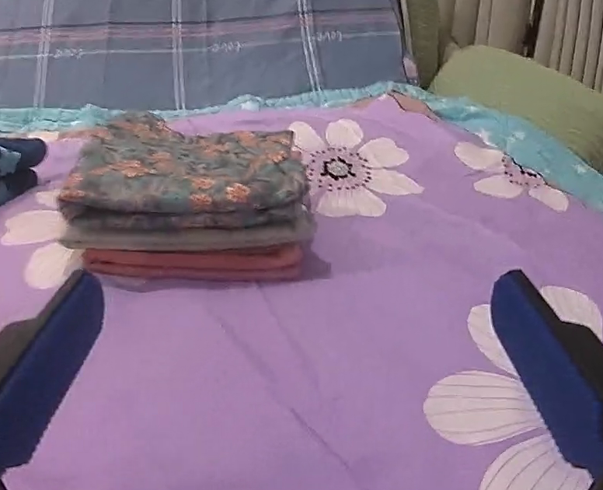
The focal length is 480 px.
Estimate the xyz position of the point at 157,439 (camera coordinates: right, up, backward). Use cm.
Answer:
(-8.5, -12.3, -26.9)

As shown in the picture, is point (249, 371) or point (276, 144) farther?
point (276, 144)

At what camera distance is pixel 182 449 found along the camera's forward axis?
0.871 ft

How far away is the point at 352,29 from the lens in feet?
3.552

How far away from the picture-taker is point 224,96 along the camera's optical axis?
1.000m

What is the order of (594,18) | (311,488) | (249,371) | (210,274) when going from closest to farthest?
(311,488) < (249,371) < (210,274) < (594,18)

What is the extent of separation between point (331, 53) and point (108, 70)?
520mm

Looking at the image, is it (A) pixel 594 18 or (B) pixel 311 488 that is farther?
(A) pixel 594 18

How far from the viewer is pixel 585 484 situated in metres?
0.227

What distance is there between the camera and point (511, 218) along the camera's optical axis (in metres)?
0.535

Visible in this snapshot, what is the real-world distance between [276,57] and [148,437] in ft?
3.103

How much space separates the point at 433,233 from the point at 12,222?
1.461 ft

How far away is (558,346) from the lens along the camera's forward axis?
84 millimetres

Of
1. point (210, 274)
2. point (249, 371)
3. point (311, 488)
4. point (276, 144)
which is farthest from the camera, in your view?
point (276, 144)

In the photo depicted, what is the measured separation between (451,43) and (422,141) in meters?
0.772

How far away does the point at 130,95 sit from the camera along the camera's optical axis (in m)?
0.933

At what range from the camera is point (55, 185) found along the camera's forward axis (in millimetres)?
554

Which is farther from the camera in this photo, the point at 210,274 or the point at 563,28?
the point at 563,28

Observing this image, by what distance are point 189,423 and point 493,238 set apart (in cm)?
35.5

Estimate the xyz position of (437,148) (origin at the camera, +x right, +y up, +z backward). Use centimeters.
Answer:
(21.5, 14.5, -72.2)

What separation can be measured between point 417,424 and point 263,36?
38.46 inches

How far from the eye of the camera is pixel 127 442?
26.4 centimetres

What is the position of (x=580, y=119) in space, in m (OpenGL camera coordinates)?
(0.536, 0.212, -0.781)
